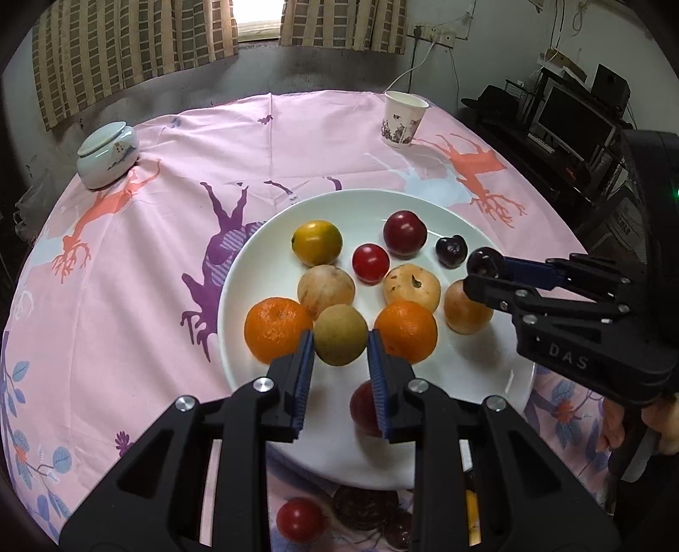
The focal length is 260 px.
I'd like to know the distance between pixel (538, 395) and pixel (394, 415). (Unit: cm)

About 20.7 cm.

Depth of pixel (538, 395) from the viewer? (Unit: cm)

About 16.8 cm.

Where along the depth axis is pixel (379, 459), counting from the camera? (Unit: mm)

About 132 mm.

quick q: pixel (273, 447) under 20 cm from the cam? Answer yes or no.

Yes.

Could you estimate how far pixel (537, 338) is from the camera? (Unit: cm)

About 8.4 cm.

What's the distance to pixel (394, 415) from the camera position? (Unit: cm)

About 7.0 cm.

